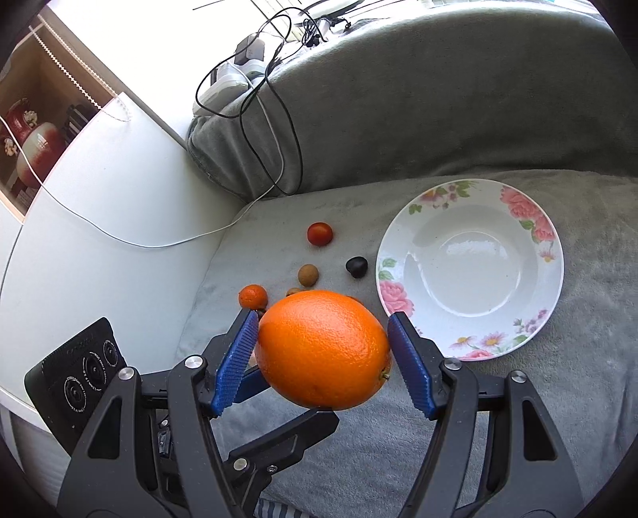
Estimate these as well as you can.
[request] How far do you reckon point (360, 90) is from point (503, 112)?
(1) 6 cm
(2) 17 cm
(3) 29 cm
(4) 10 cm
[reply] (2)
[request] depth from camera for point (143, 183)
(1) 123 cm
(2) 229 cm
(3) 66 cm
(4) 36 cm
[reply] (4)
[request] How far off is point (374, 84) from whoever took this picture?
(1) 22 cm
(2) 35 cm
(3) 14 cm
(4) 55 cm
[reply] (1)
[request] What is the direct line distance between point (374, 84) and point (508, 313)?
(1) 14 cm
(2) 26 cm
[reply] (2)
[request] How far off is point (360, 90) from whoever took this picture?
(1) 24 cm
(2) 15 cm
(3) 10 cm
[reply] (1)
